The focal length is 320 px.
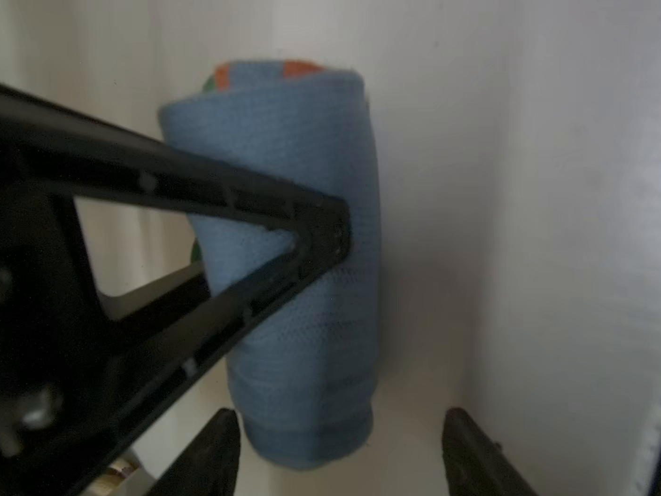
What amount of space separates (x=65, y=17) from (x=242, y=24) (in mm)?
175

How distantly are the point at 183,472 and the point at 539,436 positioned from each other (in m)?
0.093

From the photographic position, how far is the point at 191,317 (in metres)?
0.076

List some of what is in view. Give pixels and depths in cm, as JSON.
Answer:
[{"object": "rolled light blue sock", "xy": [312, 151], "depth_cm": 8.4}]

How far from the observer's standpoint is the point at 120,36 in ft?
0.583

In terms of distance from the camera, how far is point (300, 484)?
0.151 meters

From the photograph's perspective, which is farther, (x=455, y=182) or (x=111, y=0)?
(x=111, y=0)

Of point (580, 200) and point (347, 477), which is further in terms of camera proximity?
point (347, 477)

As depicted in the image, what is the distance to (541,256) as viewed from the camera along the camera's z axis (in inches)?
3.13

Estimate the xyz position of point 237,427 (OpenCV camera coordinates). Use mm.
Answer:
(-27, 49, 93)

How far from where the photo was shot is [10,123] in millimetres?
43

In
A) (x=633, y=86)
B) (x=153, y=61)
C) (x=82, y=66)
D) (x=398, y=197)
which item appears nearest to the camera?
(x=633, y=86)

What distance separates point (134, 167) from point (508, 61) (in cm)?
8.6

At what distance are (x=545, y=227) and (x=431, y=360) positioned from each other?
5.1 cm

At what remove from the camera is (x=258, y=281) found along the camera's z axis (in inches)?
3.18

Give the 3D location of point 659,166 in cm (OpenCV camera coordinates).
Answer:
(7.1, -1.6, 6.4)

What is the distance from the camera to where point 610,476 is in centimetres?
7.8

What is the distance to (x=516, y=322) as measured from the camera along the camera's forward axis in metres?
0.085
